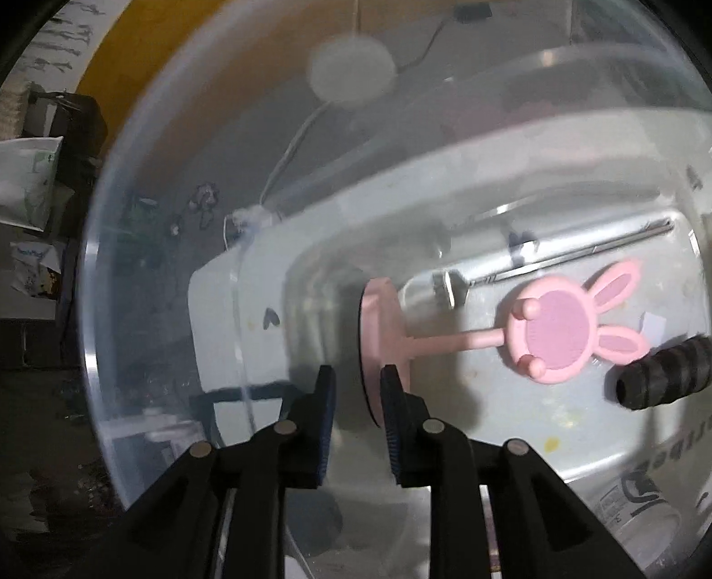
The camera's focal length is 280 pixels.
> If I drew a straight line from the surface at [404, 427] to the surface at [440, 288], how long would it be?
5.7 inches
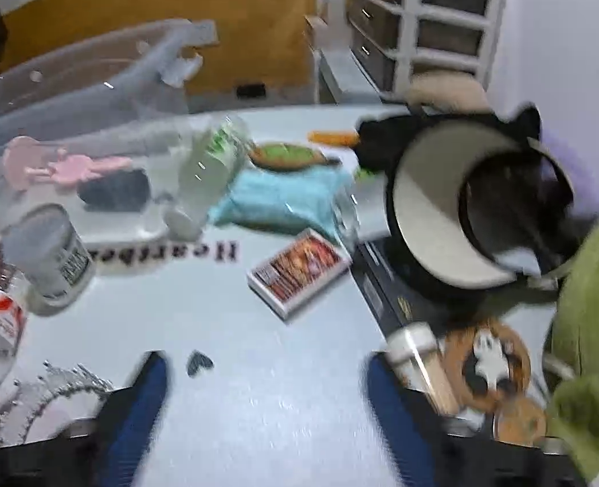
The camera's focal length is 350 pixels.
> If I drew a straight line from the surface at [359, 41] to the surface at [403, 28], how long would it be?
9.3 inches
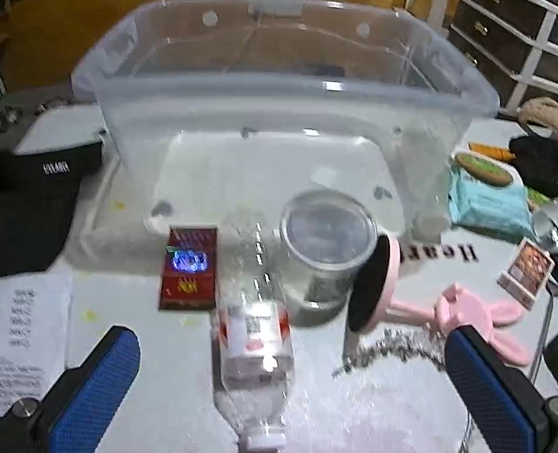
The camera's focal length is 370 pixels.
> If I drew a straight line from the surface at [305, 267] to the surface at [473, 23], how long would it be?
32.3 inches
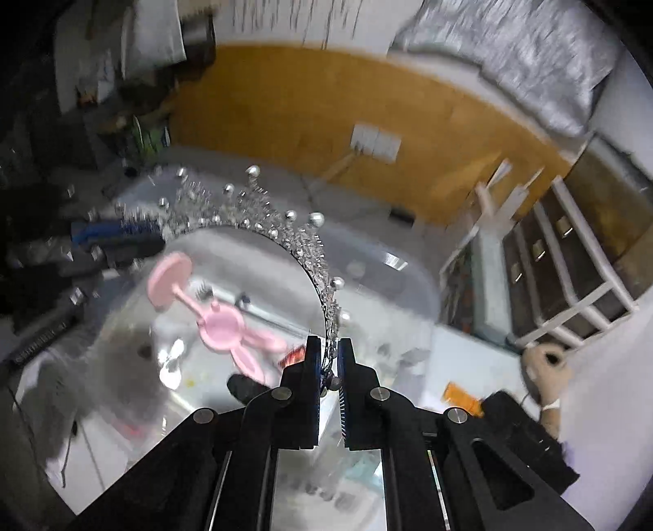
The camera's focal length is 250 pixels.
> If I drew a straight line from the surface at [427, 141] to the surface at [454, 262], how long would it be?
16.2 inches
